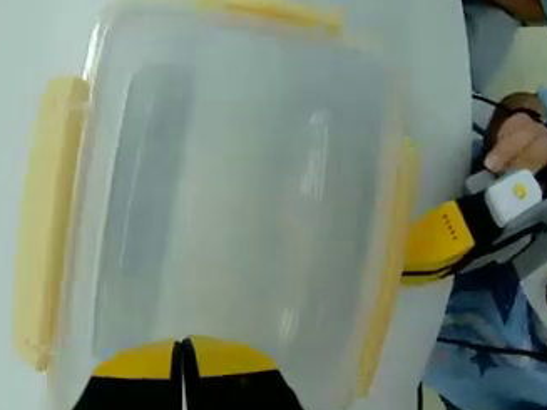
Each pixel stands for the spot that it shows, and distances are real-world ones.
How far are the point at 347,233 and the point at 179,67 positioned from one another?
139 millimetres

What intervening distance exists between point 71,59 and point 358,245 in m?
0.21

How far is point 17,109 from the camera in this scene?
15.9 centimetres

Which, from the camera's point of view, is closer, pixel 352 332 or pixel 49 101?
pixel 49 101

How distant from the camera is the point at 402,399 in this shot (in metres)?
0.24

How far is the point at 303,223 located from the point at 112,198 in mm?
109

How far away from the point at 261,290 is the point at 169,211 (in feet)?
0.23

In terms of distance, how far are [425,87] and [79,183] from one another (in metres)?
0.24

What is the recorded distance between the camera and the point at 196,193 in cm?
18.8

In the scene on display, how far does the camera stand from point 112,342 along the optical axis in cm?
17.9

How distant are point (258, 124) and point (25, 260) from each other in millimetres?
154

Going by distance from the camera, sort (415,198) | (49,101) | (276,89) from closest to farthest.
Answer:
1. (49,101)
2. (276,89)
3. (415,198)

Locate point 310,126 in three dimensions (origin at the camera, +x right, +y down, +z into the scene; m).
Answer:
(0.023, -0.045, 0.206)

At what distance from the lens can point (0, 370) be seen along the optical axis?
0.527 ft

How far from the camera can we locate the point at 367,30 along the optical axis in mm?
217

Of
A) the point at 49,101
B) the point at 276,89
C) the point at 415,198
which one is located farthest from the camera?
the point at 415,198

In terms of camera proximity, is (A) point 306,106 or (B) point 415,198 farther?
(B) point 415,198

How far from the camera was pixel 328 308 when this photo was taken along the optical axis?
0.21 meters

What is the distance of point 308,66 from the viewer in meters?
0.20

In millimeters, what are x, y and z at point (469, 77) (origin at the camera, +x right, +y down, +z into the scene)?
(168, -95, 246)

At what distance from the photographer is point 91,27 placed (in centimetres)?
16.8

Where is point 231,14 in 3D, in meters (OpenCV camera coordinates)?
(-0.020, -0.113, 0.189)
